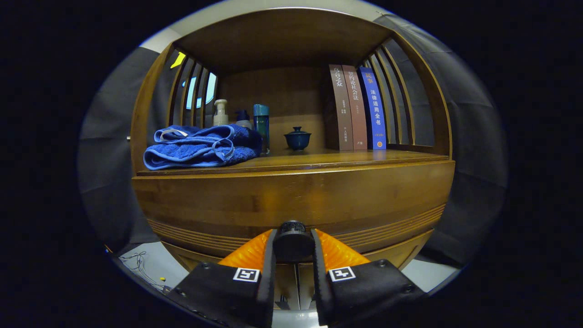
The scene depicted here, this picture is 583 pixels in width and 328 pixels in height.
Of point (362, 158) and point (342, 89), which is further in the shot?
point (342, 89)

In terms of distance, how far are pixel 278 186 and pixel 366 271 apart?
106 mm

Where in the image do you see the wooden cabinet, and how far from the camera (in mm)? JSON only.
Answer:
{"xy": [291, 200], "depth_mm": 137}

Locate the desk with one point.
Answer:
(319,158)

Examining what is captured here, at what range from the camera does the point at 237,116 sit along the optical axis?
372 mm

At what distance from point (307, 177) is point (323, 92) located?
41.5 cm

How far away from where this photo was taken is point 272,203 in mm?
137

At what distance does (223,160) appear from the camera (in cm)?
15.4

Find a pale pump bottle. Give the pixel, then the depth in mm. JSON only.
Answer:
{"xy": [221, 114], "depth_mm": 347}

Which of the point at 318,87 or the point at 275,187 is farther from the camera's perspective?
the point at 318,87

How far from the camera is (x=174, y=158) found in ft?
0.498

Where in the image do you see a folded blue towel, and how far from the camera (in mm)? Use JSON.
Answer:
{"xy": [200, 146], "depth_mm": 164}

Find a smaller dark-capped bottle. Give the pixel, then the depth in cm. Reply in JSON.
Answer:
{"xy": [243, 118], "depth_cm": 37.0}

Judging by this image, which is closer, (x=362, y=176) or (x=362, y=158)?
(x=362, y=176)

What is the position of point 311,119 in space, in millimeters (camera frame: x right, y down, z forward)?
(56, -196, 476)

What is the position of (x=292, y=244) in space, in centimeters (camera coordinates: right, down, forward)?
(-0.2, 6.9, 10.8)

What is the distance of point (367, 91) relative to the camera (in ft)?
0.960

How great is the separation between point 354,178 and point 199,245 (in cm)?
21.4

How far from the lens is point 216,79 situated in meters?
0.406

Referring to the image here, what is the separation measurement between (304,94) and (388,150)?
350mm

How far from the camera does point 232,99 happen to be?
0.451 metres

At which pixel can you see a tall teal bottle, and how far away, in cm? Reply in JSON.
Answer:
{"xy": [261, 127], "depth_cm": 34.7}

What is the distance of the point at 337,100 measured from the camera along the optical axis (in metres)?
0.307
